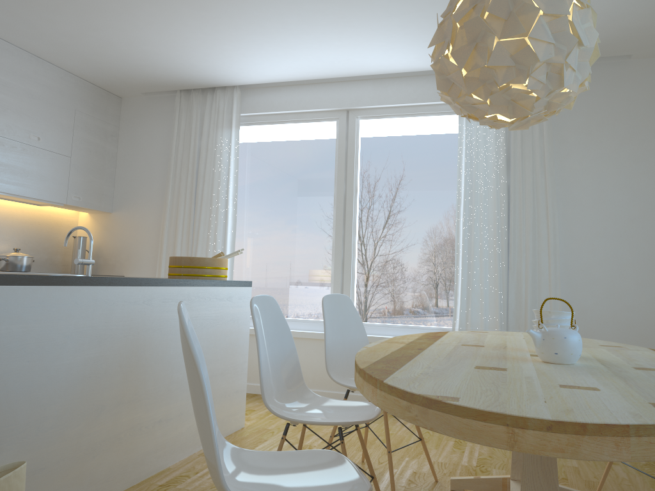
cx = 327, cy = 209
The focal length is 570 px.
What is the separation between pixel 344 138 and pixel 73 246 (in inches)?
108

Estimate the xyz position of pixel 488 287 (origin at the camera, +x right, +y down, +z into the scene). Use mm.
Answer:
(1208, 583, 4250)

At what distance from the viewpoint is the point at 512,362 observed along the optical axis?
1.83 metres

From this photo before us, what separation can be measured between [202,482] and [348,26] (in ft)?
9.54

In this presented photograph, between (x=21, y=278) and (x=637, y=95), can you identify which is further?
(x=637, y=95)

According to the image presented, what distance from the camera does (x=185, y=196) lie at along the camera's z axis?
5187 millimetres

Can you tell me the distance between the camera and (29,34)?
4.19m

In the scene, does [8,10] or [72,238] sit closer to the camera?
[8,10]

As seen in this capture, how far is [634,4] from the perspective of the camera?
3.45 m

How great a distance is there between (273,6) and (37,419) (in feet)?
8.82

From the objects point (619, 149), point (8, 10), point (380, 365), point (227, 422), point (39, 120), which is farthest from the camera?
point (39, 120)

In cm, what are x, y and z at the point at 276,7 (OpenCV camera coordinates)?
(-33, -130, 365)

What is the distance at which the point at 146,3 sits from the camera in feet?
12.0

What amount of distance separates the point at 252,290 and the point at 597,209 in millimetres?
2886

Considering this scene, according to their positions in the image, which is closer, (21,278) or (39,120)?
(21,278)

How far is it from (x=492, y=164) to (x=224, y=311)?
7.65 ft

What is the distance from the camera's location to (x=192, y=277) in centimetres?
350

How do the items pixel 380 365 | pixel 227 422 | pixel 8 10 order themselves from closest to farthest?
pixel 380 365 → pixel 227 422 → pixel 8 10

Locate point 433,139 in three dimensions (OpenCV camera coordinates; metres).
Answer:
(0.88, -0.59, 4.72)

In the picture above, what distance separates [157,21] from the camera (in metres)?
3.90

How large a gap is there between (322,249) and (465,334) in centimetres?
218

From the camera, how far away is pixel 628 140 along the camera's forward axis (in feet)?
13.7

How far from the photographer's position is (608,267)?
412 cm
